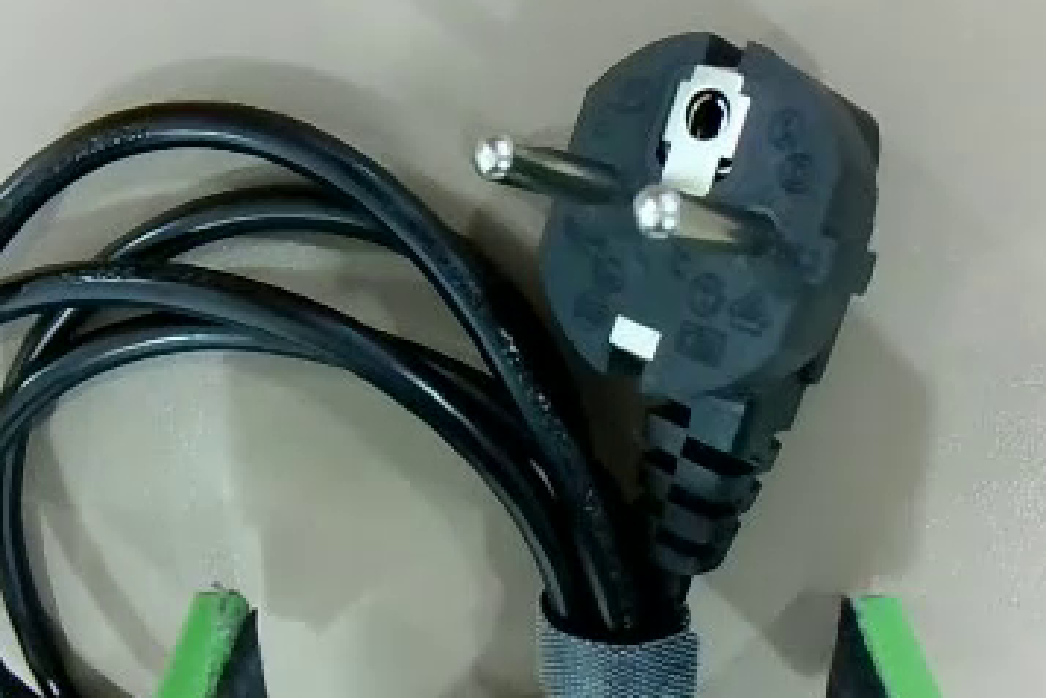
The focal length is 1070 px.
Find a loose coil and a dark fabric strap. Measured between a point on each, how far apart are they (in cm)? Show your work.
Loose coil: pixel (572, 502), depth ≈ 13.1 cm
Dark fabric strap: pixel (616, 673), depth ≈ 12.9 cm
Gap across the image ≈ 2.2 cm
Depth gap = 13.1 - 12.9 = 0.2 cm
Distance = √(gap across the image² + depth gap²) = √(2.2² + 0.2²) = 2.2 cm
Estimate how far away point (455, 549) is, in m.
0.152
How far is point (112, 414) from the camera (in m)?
0.152
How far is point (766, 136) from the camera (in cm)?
9.7
